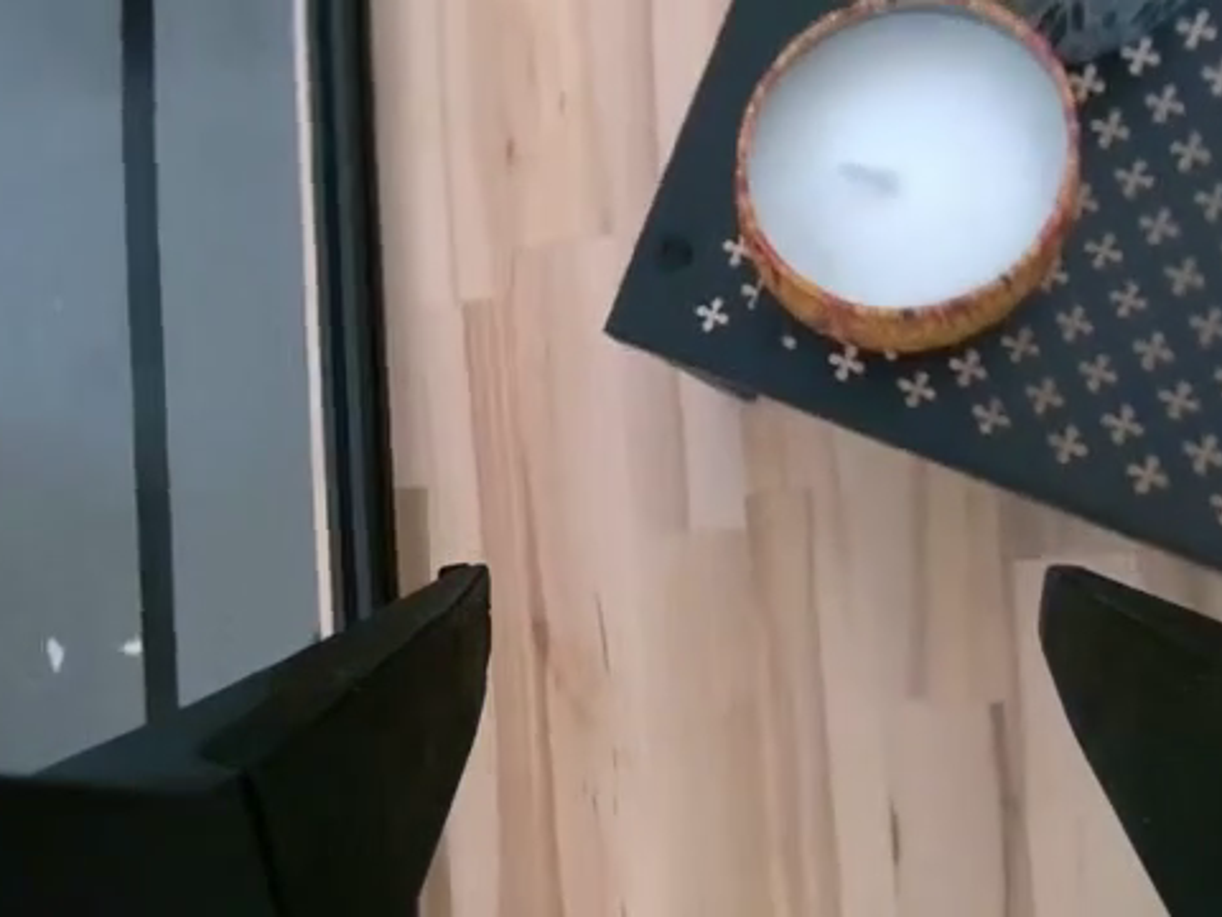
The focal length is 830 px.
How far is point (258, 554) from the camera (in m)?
1.383
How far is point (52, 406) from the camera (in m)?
1.507
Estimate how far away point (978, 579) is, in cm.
30.1
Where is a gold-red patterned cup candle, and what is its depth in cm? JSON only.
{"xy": [907, 166], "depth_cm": 14.5}
